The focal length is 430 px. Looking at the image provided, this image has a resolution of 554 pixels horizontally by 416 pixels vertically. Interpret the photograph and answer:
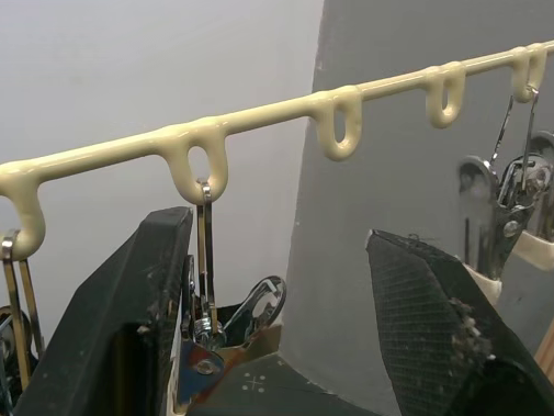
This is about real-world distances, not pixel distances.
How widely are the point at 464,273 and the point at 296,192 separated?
82.3 centimetres

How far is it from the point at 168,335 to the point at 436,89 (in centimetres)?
12.6

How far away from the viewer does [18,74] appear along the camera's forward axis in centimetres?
52.4

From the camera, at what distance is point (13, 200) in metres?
0.096

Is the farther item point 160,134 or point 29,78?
point 29,78

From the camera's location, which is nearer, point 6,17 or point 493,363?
point 493,363

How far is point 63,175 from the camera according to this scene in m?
0.100

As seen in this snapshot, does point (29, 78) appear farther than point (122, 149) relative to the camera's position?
Yes

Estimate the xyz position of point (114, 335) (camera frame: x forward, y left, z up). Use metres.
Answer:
(0.062, 0.024, -0.019)

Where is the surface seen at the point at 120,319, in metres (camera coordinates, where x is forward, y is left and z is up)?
(0.063, 0.024, -0.017)

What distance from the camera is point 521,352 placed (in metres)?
0.066

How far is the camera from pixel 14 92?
0.534 meters

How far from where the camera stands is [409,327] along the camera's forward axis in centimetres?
8.4

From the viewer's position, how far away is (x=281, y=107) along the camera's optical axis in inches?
4.86

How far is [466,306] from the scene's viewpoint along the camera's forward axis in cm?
7.2

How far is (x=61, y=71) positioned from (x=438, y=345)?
0.610 m

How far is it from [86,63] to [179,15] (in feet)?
0.497

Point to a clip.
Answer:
[207, 318]
